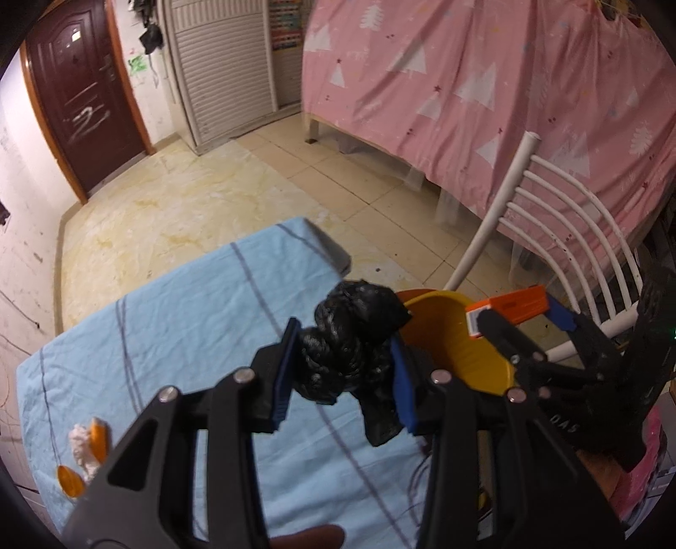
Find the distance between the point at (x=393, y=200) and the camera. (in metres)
1.419 metres
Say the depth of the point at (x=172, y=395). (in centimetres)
6.2 centimetres
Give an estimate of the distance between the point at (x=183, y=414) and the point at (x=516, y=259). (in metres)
1.316 metres
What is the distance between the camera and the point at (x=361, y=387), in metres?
0.094 metres
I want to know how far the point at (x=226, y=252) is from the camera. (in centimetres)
26.2 centimetres
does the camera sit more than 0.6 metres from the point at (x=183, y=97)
Yes
